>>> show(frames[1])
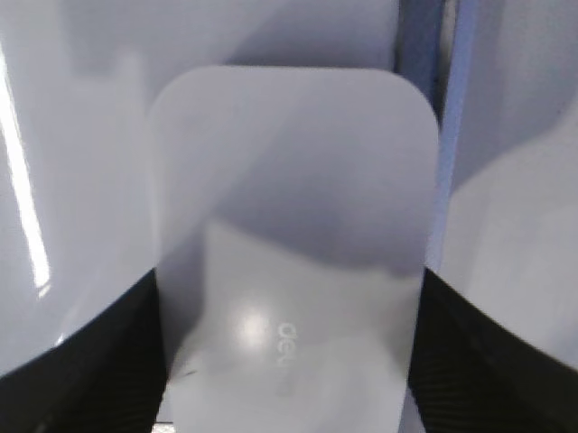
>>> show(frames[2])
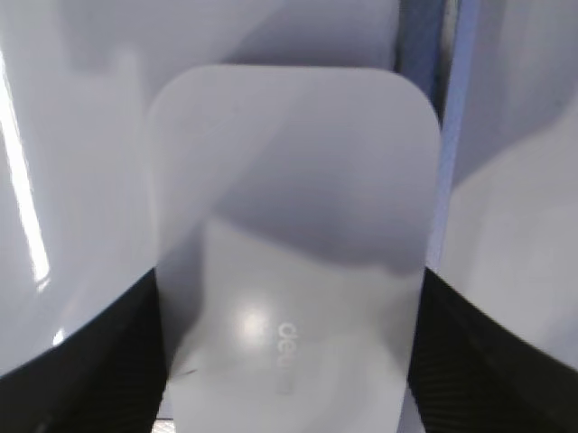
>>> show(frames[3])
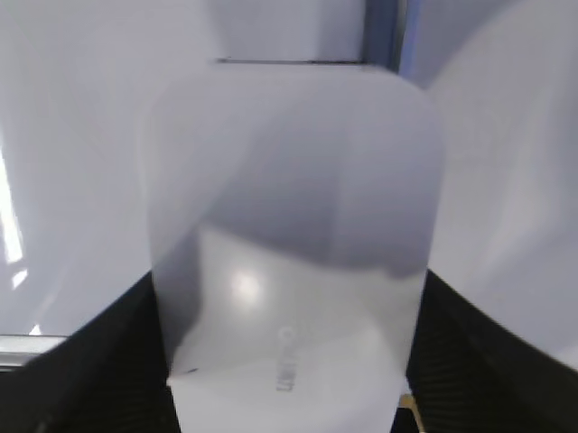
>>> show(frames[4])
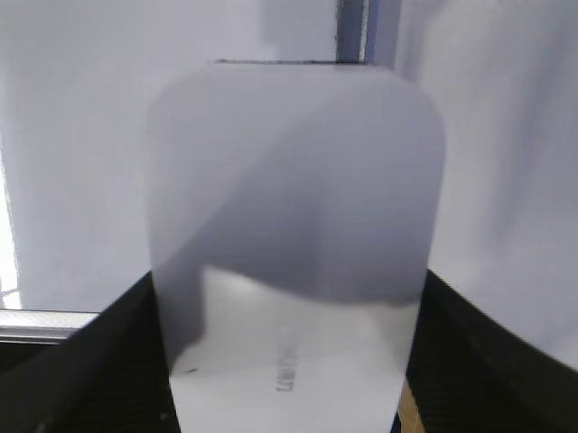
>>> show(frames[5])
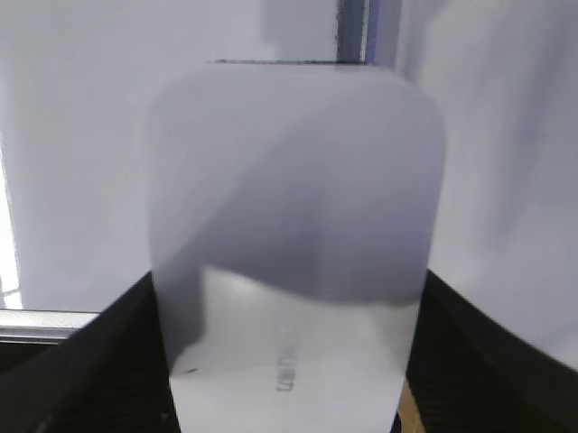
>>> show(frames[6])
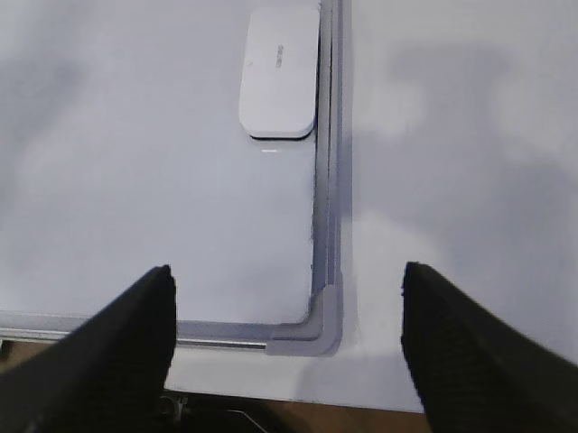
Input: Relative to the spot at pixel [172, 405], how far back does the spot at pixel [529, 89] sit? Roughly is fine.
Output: 0.07m.
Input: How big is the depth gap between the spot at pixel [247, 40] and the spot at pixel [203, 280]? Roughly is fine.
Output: The gap is 0.06m.
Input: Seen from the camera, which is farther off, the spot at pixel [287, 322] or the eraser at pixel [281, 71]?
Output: I'd go with the eraser at pixel [281, 71].
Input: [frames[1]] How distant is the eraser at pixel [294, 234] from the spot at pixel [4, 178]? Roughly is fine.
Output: I'd say 0.10m.
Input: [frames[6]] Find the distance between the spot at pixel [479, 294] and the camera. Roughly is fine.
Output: The depth is 0.32m.
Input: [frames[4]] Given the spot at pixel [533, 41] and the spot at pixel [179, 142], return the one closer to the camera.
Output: The spot at pixel [179, 142], I think.
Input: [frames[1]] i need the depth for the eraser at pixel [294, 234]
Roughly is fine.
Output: About 0.10m.
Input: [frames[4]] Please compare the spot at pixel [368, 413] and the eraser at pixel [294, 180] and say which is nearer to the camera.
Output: The eraser at pixel [294, 180] is closer to the camera.
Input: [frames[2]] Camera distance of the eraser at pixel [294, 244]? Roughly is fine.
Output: I'd estimate 0.10m.
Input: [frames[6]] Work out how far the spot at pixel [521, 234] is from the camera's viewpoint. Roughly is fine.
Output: That's 0.33m.
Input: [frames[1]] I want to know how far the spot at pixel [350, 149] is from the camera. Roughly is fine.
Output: It's roughly 0.09m from the lens.
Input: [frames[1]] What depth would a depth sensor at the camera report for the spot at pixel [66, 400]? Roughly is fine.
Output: The depth is 0.06m.
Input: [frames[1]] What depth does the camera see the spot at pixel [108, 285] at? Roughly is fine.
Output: Close to 0.15m.
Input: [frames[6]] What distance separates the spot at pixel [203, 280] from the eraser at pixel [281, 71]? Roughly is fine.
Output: It comes to 0.18m.
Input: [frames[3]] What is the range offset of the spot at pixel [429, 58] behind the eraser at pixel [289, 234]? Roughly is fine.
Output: 0.07m, approximately.
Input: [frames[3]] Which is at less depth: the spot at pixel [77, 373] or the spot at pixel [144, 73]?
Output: Closer: the spot at pixel [77, 373]
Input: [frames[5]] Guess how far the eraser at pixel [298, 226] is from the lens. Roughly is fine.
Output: About 0.09m from the camera.
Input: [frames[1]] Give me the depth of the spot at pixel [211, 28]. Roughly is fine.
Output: Estimated at 0.11m.
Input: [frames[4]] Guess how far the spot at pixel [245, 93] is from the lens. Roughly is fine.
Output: Close to 0.09m.
